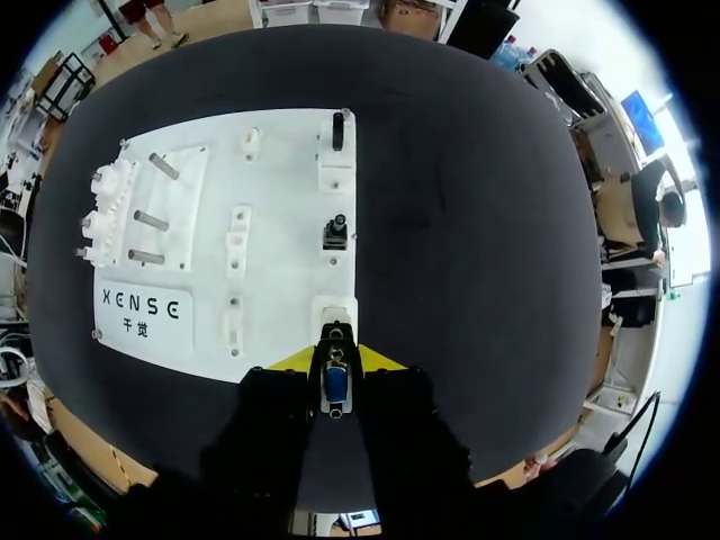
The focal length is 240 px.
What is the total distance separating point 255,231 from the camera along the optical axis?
7.09 inches

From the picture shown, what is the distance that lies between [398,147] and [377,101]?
6.5cm

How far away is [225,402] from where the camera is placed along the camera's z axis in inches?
6.55

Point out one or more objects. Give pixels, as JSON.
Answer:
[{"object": "white socket", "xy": [334, 313]}]

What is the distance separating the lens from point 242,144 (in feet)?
0.567

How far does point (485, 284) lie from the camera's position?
20.5 centimetres

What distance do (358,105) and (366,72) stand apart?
0.064m

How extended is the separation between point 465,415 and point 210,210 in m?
0.318

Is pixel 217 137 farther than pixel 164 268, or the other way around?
pixel 217 137

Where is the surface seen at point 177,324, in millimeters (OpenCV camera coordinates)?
(-146, 54, 163)

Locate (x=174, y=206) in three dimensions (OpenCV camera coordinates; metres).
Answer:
(-0.153, -0.050, 0.169)

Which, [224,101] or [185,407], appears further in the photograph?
[224,101]

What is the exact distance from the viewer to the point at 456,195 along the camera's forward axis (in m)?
0.211

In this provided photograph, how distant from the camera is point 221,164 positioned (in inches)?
7.19

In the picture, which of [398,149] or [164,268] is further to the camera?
[398,149]

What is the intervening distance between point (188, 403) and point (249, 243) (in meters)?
0.169

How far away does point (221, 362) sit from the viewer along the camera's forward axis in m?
0.166

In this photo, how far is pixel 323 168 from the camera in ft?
0.559
